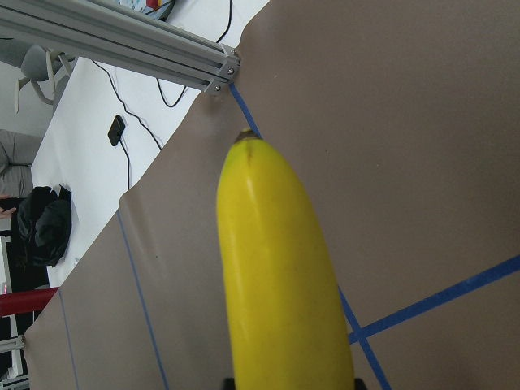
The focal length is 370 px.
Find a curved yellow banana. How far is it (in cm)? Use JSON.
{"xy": [288, 328], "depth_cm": 12.0}
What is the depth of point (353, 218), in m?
0.398
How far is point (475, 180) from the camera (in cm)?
31.8
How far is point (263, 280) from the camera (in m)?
0.127
